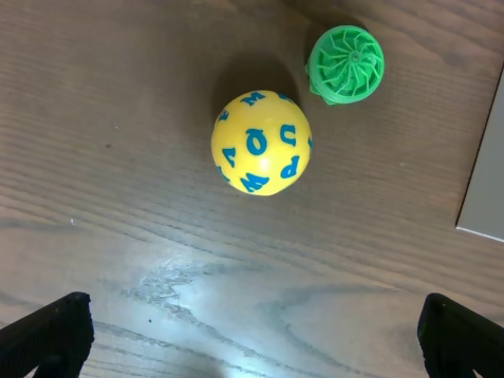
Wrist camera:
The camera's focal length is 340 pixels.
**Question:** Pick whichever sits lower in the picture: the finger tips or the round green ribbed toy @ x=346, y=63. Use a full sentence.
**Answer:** The finger tips are lower in the picture.

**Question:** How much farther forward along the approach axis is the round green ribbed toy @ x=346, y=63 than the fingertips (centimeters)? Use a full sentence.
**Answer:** Counting only the direction the gripper points, the round green ribbed toy @ x=346, y=63 is ahead of the jaw tips by 17.0 cm.

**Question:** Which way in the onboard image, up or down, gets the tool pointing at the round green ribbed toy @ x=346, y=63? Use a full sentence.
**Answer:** To point right at the round green ribbed toy @ x=346, y=63, the image-frame shift for the gripper is up.

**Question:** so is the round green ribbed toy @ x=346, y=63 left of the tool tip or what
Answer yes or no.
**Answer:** no

